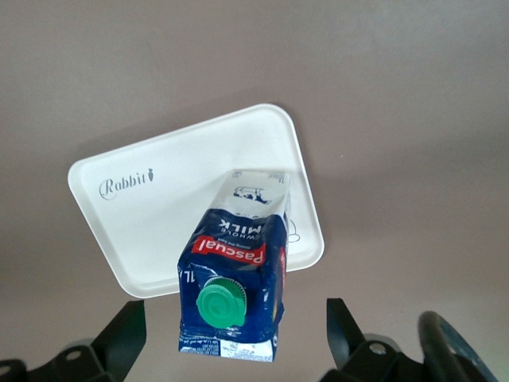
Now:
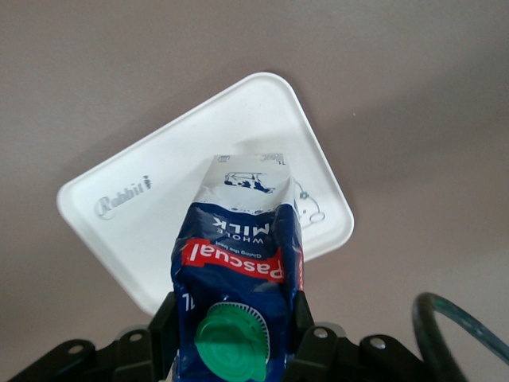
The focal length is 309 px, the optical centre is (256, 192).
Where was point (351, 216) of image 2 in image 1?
[323, 244]
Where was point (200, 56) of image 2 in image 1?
[221, 79]
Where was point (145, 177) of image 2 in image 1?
[150, 170]
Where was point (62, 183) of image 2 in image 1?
[76, 159]
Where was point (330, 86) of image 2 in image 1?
[326, 128]
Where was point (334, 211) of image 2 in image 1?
[309, 237]
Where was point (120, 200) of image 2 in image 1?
[123, 185]
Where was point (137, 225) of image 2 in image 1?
[133, 211]
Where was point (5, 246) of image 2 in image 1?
[10, 203]
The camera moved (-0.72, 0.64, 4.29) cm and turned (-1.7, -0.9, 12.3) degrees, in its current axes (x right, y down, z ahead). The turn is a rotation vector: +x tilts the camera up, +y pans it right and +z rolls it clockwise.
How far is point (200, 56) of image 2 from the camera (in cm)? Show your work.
In image 1: (221, 79)
Lens distortion: small
With the camera's turn undone = (221, 79) rotated by (1.7, 0.9, -12.3) degrees = (201, 78)
Parallax in y = 78 - 56 = 22 px
Pixels from centre = 78 - 192 = -114 px
Depth = (focal length * move down - pixels from centre * move ahead) / parallax = (309 * 0.64 - (-114) * 4.29) / 22 = (197.76 - (-489.06)) / 22 = 686.82 / 22 = 31.2 cm
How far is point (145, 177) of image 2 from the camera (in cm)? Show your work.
In image 1: (150, 170)
Lens distortion: small
With the camera's turn undone = (150, 170) rotated by (1.7, 0.9, -12.3) degrees = (152, 183)
Parallax in x = 152 - 145 = 7 px, too small to triangulate
Estimated depth: about 35.3 cm
